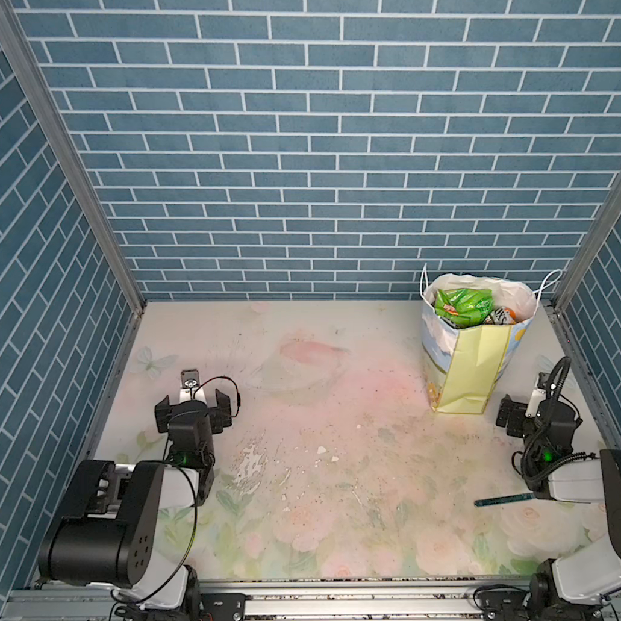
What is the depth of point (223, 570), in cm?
80.6
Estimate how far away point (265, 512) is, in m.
0.875
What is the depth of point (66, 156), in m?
0.933
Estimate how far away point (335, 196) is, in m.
1.035
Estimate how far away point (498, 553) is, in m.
0.826
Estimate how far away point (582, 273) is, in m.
1.190
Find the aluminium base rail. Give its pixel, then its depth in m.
(414, 620), 0.763 m
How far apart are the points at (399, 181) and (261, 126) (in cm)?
32.2
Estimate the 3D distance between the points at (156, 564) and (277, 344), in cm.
65.3
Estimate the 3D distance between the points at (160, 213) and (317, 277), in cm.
42.5
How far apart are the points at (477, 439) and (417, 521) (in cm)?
23.3
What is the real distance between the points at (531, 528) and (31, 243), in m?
1.101
